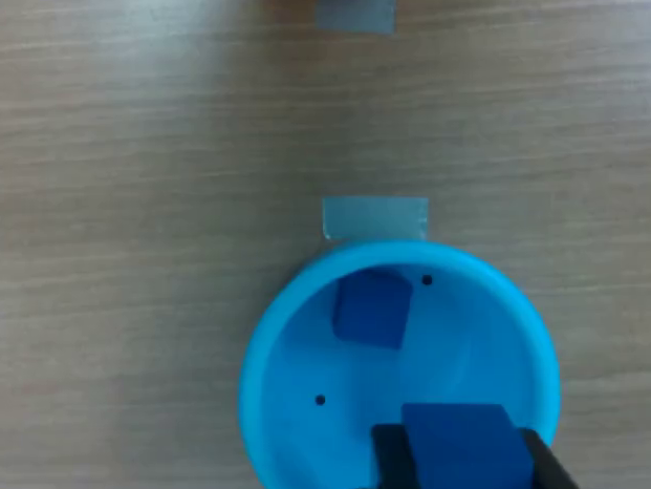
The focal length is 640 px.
The scene depth at the point at (432, 222) is 268 mm.
The estimated depth of the point at (14, 409) from the camera is 269 mm.
As the crow flies, the point at (313, 227) to the point at (95, 323) is 99 mm.
The point at (313, 227) sits 266 mm from the camera.
The estimated distance from the point at (432, 222) to the point at (14, 409) is 191 mm.
